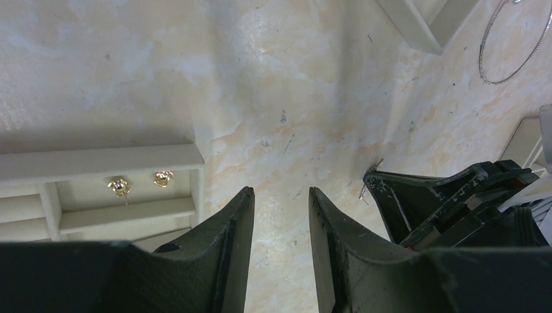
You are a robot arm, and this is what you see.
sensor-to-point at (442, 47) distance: 8.5 inches
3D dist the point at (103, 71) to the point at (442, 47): 9.2 inches
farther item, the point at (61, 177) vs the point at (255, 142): The point at (255, 142)
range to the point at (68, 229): 6.5 inches
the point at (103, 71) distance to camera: 6.0 inches
